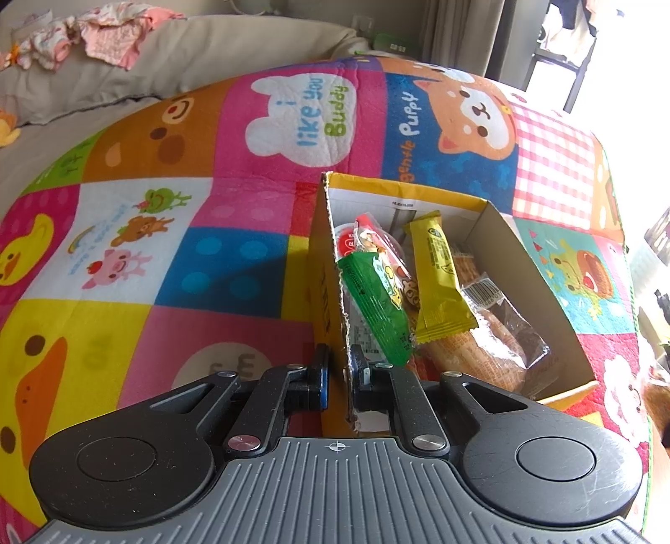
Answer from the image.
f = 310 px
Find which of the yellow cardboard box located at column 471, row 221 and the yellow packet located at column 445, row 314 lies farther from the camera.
yellow cardboard box
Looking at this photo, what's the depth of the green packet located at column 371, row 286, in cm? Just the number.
15.6
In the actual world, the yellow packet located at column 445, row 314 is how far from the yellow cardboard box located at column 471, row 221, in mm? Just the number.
139
